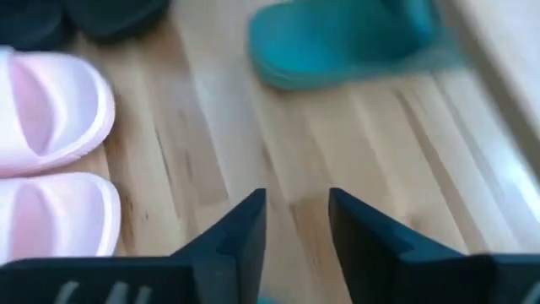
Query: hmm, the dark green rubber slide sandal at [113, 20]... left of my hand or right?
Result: left
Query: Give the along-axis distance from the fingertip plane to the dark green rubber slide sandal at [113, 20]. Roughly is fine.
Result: 0.17 m
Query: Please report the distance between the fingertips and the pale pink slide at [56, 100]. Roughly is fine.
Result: 0.22 m
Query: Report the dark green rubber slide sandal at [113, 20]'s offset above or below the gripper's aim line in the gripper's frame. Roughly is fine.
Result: up 0.08 m
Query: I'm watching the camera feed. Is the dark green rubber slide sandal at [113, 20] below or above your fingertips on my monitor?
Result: above
